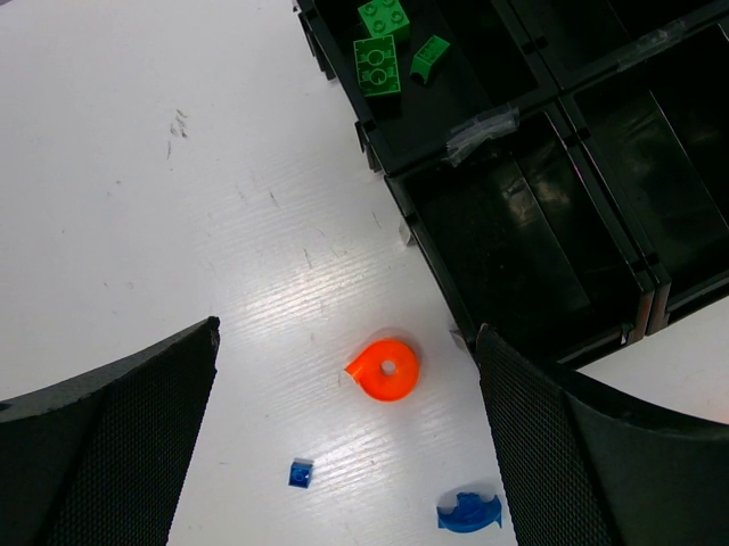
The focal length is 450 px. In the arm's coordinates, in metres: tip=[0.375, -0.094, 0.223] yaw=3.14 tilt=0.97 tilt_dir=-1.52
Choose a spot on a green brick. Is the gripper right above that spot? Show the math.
Green brick: pixel (383, 16)
Going straight down, the gripper lands at: (378, 320)
Gap right in the picture: about 0.004 m
Gap up in the picture: about 0.241 m
Picture right, in the arm's axes = (cos(yaw), sin(yaw)) = (cos(3.14), sin(3.14)) = (-1.000, 0.002)
Picture up, in the arm's axes = (-sin(yaw), cos(yaw)) = (-0.002, -1.000)
Move = gap right * picture right + gap up * picture up = 0.004 * (-1.000, 0.002) + 0.241 * (-0.002, -1.000) = (-0.004, -0.241) m
Goal = tip + move = (0.375, -0.094) + (-0.004, -0.241) = (0.371, -0.335) m
Length of the move = sqrt((-0.004)^2 + (-0.241)^2) = 0.241 m
Lined up (within 0.02 m)? 0.241 >= 0.02, so no
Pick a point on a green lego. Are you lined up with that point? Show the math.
Green lego: pixel (376, 57)
Going straight down, the gripper lands at: (378, 320)
Gap right in the picture: about -0.002 m
Gap up in the picture: about 0.208 m
Picture right, in the arm's axes = (cos(yaw), sin(yaw)) = (cos(3.14), sin(3.14)) = (-1.000, 0.002)
Picture up, in the arm's axes = (-sin(yaw), cos(yaw)) = (-0.002, -1.000)
Move = gap right * picture right + gap up * picture up = -0.002 * (-1.000, 0.002) + 0.208 * (-0.002, -1.000) = (0.002, -0.208) m
Goal = tip + move = (0.375, -0.094) + (0.002, -0.208) = (0.377, -0.302) m
Length of the move = sqrt(0.002^2 + (-0.208)^2) = 0.208 m
Lined up (within 0.02 m)? 0.208 >= 0.02, so no
